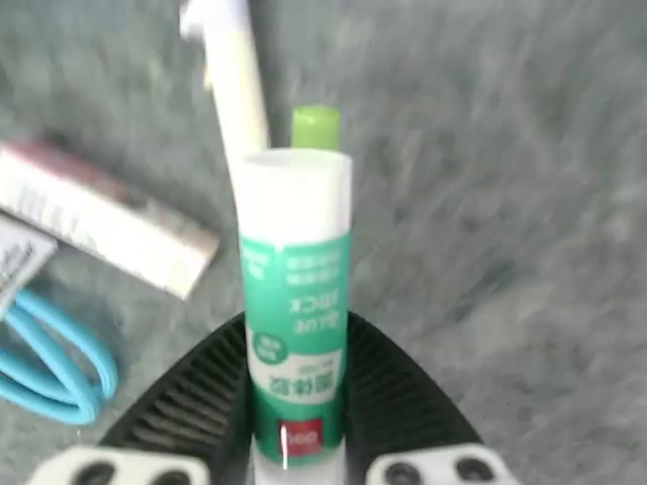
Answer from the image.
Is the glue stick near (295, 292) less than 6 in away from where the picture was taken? yes
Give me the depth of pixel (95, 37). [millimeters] 122 mm or so.
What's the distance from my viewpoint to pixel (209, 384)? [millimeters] 95 mm from the camera.
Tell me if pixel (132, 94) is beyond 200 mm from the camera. no
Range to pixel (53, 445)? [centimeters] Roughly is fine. It's about 17 cm away.
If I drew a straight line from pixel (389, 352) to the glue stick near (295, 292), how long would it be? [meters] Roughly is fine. Somewhere around 0.04 m.
